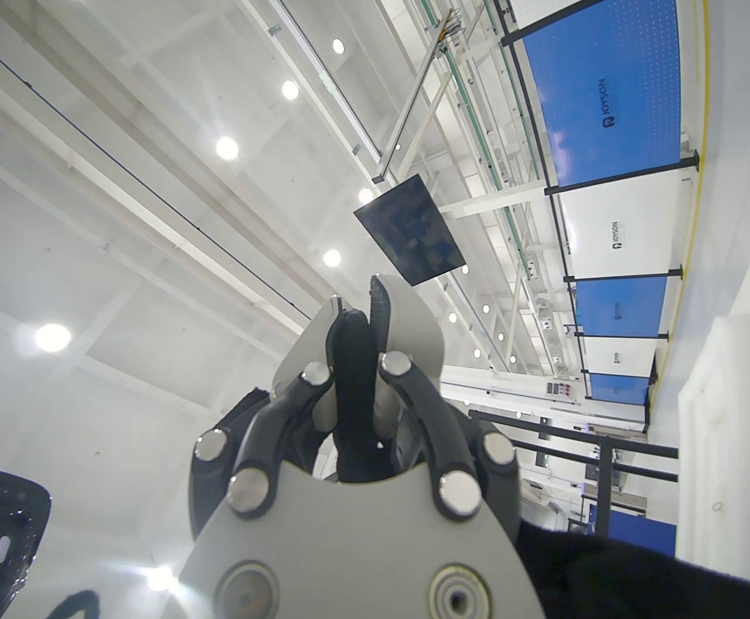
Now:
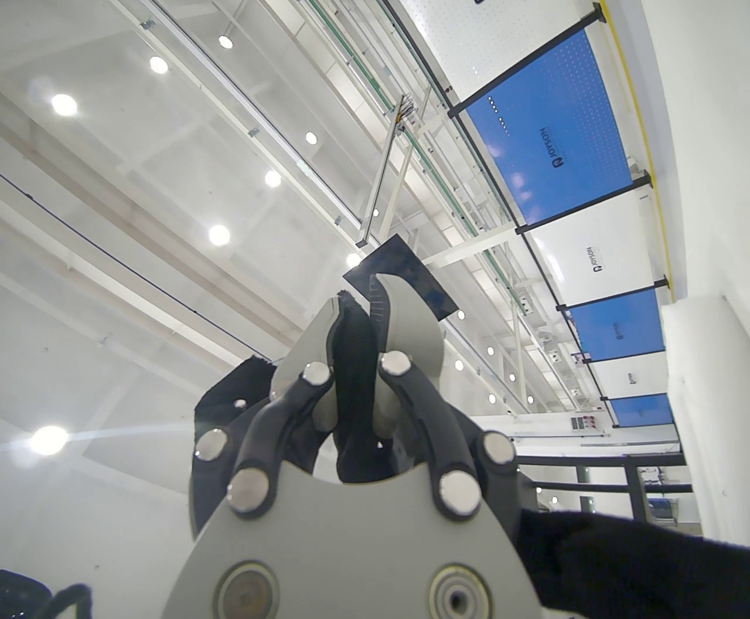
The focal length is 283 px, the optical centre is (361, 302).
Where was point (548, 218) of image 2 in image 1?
[581, 183]
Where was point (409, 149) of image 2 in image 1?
[447, 76]
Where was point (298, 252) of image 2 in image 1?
[309, 179]
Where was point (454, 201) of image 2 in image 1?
[485, 146]
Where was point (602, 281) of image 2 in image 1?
[617, 259]
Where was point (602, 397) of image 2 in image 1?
[583, 370]
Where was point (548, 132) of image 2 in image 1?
[606, 85]
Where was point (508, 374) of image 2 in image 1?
[498, 333]
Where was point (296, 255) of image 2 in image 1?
[306, 182]
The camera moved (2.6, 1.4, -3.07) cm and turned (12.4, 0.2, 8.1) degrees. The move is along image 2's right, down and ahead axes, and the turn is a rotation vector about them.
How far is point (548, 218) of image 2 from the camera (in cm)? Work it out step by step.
Same point in image 1: (581, 183)
Lens distortion: too large to triangulate
Depth by eye ≈ 283.5 cm
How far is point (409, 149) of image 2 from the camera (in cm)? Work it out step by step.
Same point in image 1: (447, 76)
Lens distortion: too large to triangulate
Depth by eye ≈ 431.4 cm
